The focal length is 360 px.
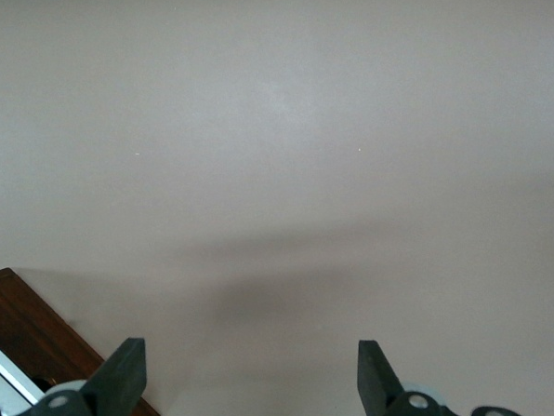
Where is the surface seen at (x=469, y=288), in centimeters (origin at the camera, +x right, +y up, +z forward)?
(30.9, -13.0, 57.5)

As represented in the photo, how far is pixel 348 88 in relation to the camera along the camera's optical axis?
52.0 centimetres

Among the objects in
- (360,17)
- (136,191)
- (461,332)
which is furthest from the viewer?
(461,332)

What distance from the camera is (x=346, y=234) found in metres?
0.56

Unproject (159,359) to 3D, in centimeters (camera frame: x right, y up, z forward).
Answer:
(-19.7, -25.4, 59.8)

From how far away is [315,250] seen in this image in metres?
0.56

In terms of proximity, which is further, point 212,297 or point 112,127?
point 212,297

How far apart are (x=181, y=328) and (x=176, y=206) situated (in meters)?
0.20

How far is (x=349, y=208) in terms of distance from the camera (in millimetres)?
552

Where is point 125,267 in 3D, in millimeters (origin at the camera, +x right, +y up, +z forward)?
(-240, -95, 569)

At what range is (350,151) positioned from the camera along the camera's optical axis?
21.12 inches

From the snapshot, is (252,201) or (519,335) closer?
(252,201)

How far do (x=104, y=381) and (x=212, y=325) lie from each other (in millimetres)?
497

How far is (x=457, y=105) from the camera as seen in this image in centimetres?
52.4

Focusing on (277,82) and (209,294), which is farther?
(209,294)

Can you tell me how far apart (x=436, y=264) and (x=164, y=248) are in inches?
16.92

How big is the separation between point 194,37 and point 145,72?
0.283 feet

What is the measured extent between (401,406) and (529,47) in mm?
591

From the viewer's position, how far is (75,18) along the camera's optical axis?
1.653ft

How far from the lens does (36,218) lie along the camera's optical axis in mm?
555

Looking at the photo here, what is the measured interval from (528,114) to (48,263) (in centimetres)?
76.6

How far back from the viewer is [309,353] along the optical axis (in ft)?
1.96

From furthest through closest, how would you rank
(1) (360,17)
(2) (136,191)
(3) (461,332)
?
(3) (461,332), (2) (136,191), (1) (360,17)
